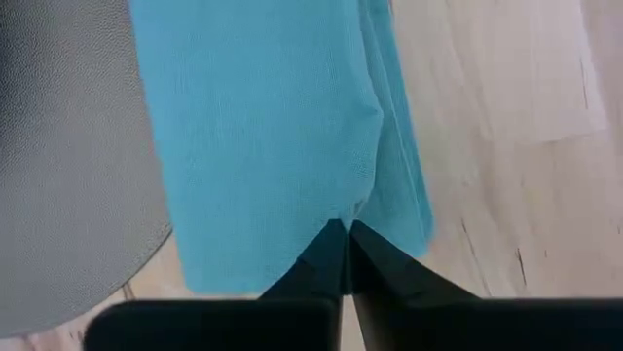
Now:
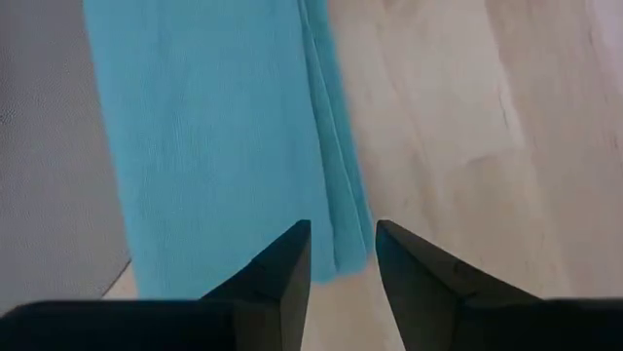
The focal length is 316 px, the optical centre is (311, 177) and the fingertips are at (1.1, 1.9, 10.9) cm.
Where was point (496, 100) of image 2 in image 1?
[578, 76]
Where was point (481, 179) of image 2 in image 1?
[555, 163]
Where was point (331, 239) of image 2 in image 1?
[386, 229]
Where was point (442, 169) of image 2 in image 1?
[511, 149]
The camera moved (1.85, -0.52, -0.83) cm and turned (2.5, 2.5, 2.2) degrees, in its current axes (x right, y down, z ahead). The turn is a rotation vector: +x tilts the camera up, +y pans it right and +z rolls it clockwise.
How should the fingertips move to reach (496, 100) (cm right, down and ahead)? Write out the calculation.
Same point in image 1: (578, 76)
Lens distortion: small
Corrected for the turn = (578, 76) rotated by (-2.5, -2.5, -2.2) degrees = (548, 85)
Shift in x = 548 - 496 = 52 px
Pixels from centre = 548 - 311 = 237 px
Depth = (focal length × move right - pixels from centre × move ahead) / shift = (316 × 1.85 - 237 × (-0.83)) / 52 = (584.6 - (-196.71)) / 52 = 781.31 / 52 = 15.0 cm
Right of the camera = (x - centre x) × depth / focal length = (496 - 311) × 15.0 / 316 = 8.8 cm
Down from the camera = (y - centre y) × depth / focal length = (100 - 177) × 15.0 / 316 = -3.7 cm
Offset = (right, down, depth) - fingertips = (8.8, -3.7, 15.0) - (1.1, 1.9, 10.9) = (7.7, -5.6, 4.1) cm
Between the fingers? no
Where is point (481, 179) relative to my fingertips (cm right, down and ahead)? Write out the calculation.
Same point in image 1: (555, 163)
Lens distortion: small
Corrected for the turn = (555, 163) rotated by (-2.5, -2.5, -2.2) degrees = (533, 168)
Shift in x = 533 - 481 = 52 px
Pixels from centre = 533 - 311 = 222 px
Depth = (focal length × move right - pixels from centre × move ahead) / shift = (316 × 1.85 - 222 × (-0.83)) / 52 = (584.6 - (-184.26)) / 52 = 768.86 / 52 = 14.8 cm
Right of the camera = (x - centre x) × depth / focal length = (481 - 311) × 14.8 / 316 = 8.0 cm
Down from the camera = (y - centre y) × depth / focal length = (179 - 177) × 14.8 / 316 = 0.1 cm
Offset = (right, down, depth) - fingertips = (8.0, 0.1, 14.8) - (1.1, 1.9, 10.9) = (6.9, -1.8, 3.9) cm
Between the fingers? no
